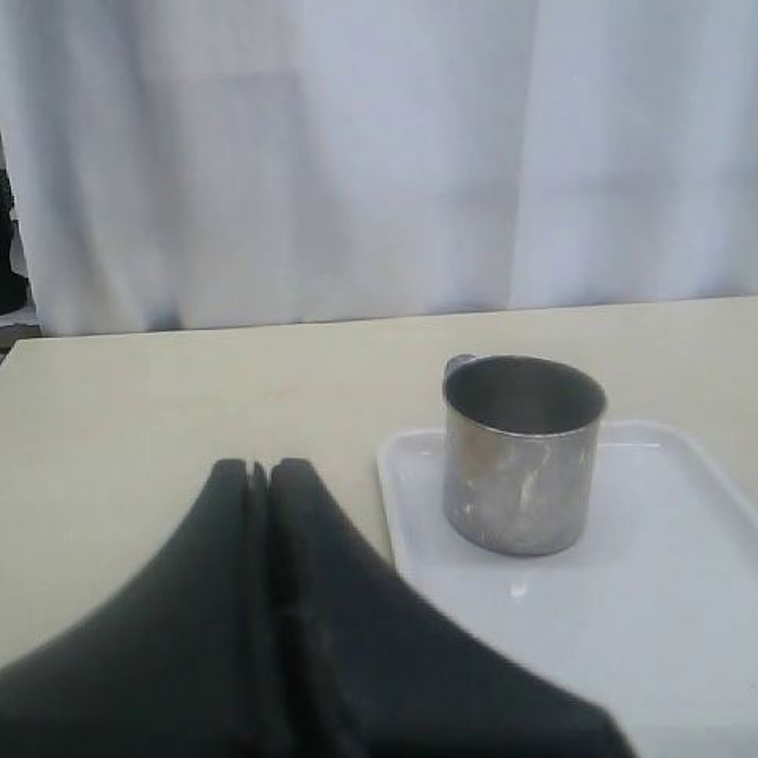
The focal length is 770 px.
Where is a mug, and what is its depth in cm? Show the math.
Position in the image: (523, 414)
Edge pixels: (524, 356), (524, 555)
Size in the image = 555 - 356 = 199 px
Actual size ≈ 11.4 cm
Depth = focal length × actual size / size in the image = 770 × 11.4 / 199 = 44.1 cm
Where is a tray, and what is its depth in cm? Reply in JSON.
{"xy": [652, 616], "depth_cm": 38.6}
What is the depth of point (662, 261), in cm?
70.9
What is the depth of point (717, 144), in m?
0.650
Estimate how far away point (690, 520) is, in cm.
44.6
